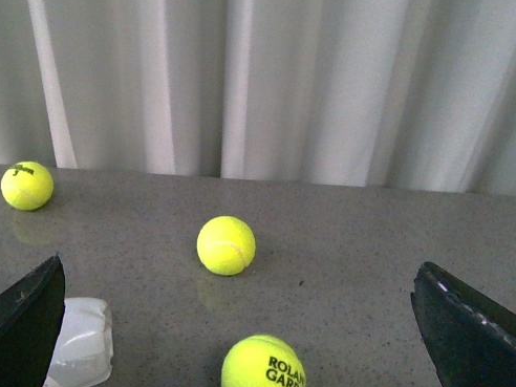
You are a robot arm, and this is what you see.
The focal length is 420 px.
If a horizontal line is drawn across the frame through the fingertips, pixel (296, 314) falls below it.
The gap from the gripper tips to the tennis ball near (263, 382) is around 24.4 cm.
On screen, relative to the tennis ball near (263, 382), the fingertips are higher.
